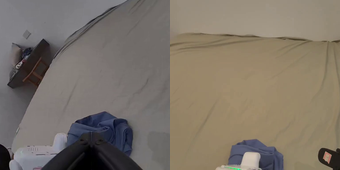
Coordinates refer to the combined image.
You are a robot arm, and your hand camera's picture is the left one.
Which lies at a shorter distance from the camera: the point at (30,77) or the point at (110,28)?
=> point at (110,28)
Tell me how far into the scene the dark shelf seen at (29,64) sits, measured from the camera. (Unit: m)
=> 1.440
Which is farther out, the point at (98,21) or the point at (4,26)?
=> point at (4,26)
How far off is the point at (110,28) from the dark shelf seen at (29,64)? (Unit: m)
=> 1.114
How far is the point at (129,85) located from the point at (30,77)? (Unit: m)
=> 1.461
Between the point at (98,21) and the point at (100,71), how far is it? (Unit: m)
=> 0.791
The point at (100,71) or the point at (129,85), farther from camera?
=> point at (100,71)
